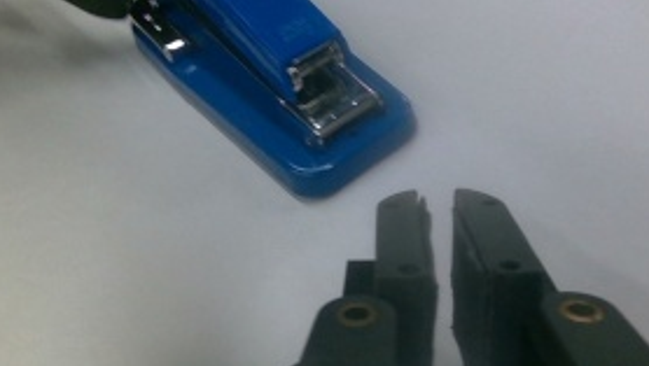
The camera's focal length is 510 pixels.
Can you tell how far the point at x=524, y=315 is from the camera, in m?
0.072 m

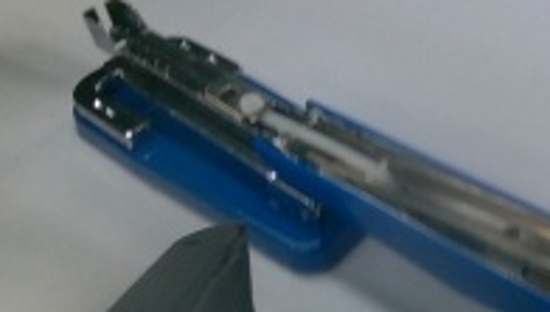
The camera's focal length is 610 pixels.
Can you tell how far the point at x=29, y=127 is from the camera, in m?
0.269 m

